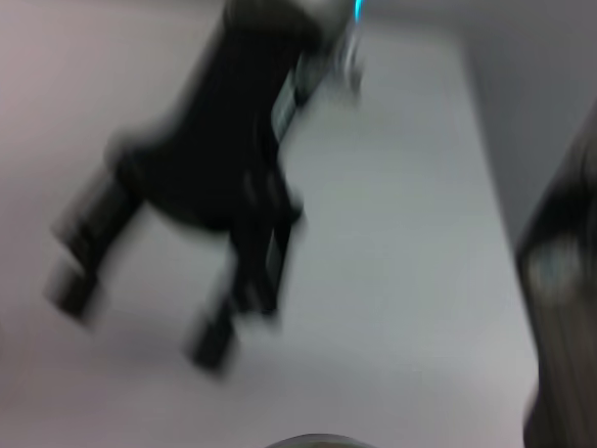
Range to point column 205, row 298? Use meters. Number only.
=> 0.461
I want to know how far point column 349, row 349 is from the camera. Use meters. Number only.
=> 0.448
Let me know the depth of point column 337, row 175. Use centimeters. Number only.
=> 56.8
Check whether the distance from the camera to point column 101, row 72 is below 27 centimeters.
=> no
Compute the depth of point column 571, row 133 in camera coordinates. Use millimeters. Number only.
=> 811
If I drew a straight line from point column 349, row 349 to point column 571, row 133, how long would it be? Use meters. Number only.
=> 0.524
